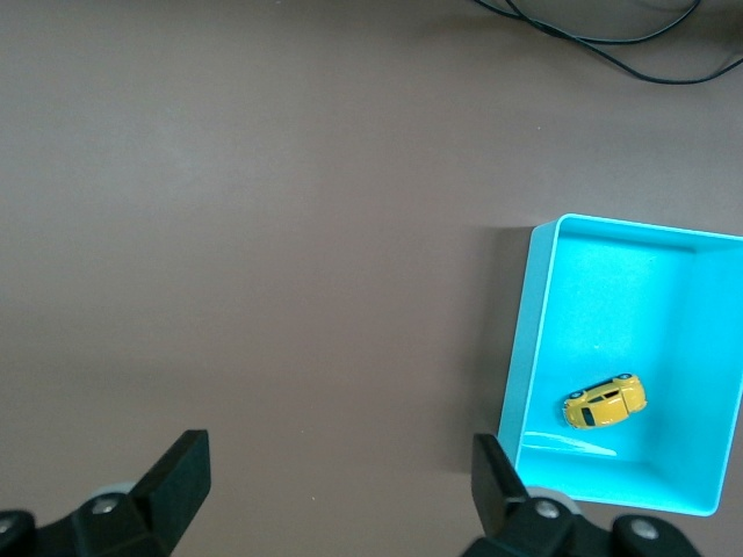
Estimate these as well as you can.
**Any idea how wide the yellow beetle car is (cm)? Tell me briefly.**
I'd estimate 4.9cm.

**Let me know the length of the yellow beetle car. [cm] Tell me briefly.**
Probably 10.4cm.

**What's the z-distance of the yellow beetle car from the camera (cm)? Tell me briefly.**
Maybe 56.8cm.

